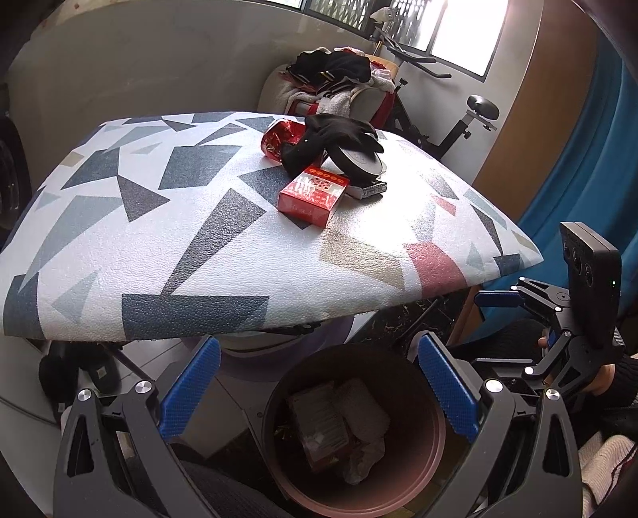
Prompt: in the picture how much farther away the black glove at 339,134 is than the red cigarette box at 313,195
Use cm.
Response: 4.0 centimeters.

Prompt: Which would the camera see as farther away: the tabletop at 168,239 or the red crumpled wrapper at 279,138?
Response: The red crumpled wrapper.

Prompt: How far apart, point to point, are the red cigarette box at 313,195 and the tabletop at 168,239? Use cm.
Response: 15.0 centimeters.

Prompt: Would you say pixel 392,340 or pixel 271,264 is farther from the camera?
Response: Pixel 392,340.

Prompt: What's the range from the camera to pixel 146,314? Use cm.
Response: 14.5 centimeters.

Prompt: Estimate the camera's range to pixel 223,222. Use cm.
Response: 22.5 centimeters.

Prompt: Can you tell me whether pixel 425,369 or pixel 213,193 is closer to the camera?
Response: Pixel 425,369.

Prompt: How much distance separates the camera from pixel 342,471? Use cm.
Response: 31.8 centimeters.

